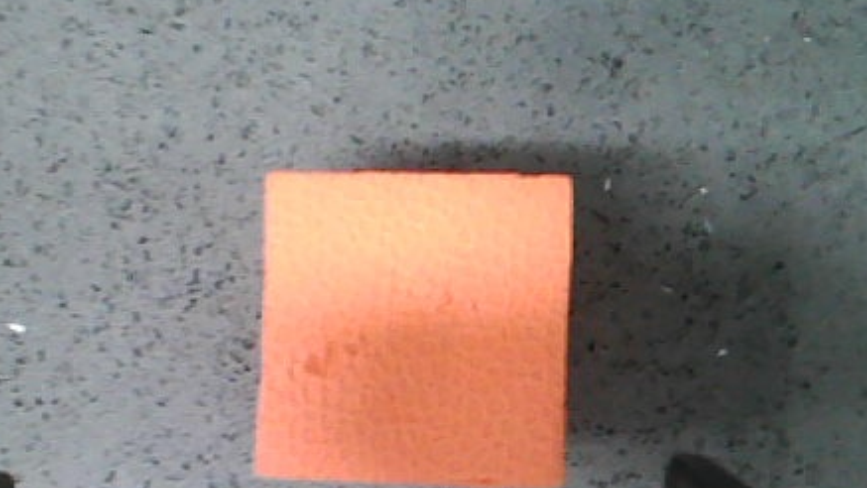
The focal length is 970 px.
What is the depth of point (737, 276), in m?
0.245
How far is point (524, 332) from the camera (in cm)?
18.6
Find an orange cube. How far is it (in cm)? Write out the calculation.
Pixel: (415, 286)
Edge pixels: (409, 482), (420, 173)
Size in the image = sqrt((420 - 409)^2 + (482 - 173)^2) = 309 px
Real size: about 5.9 cm
Distance from the camera = focal length * real size / size in the image = 970 * 5.9 / 309 = 18.5 cm
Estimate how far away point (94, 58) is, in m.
0.262
